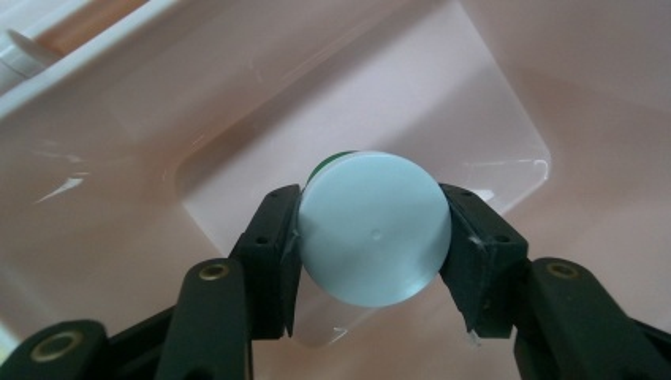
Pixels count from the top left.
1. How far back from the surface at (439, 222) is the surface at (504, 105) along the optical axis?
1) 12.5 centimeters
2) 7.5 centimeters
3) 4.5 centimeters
1
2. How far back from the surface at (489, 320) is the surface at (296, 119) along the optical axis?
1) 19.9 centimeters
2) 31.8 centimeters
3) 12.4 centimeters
3
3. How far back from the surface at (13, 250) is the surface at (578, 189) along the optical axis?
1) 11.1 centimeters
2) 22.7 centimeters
1
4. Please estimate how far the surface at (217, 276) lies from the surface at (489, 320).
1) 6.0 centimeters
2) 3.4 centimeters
1
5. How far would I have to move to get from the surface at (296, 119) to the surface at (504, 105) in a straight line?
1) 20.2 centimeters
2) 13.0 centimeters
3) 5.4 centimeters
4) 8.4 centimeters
2
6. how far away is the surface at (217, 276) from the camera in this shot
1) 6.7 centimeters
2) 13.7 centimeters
1
